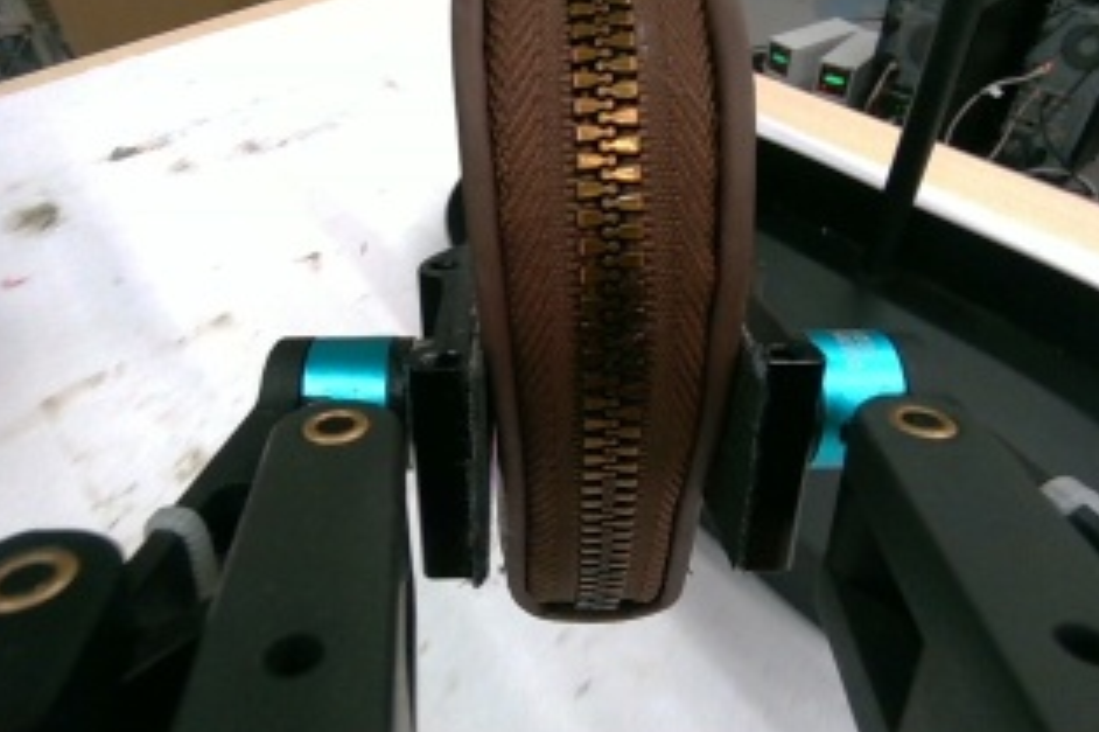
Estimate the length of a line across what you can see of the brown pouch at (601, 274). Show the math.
Real span ≈ 3.0 cm
Edges: (477, 274), (747, 274)
Span in the image = 747 − 477 = 270 px
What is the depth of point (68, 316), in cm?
32.1
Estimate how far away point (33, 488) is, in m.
0.26
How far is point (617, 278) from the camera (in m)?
0.08
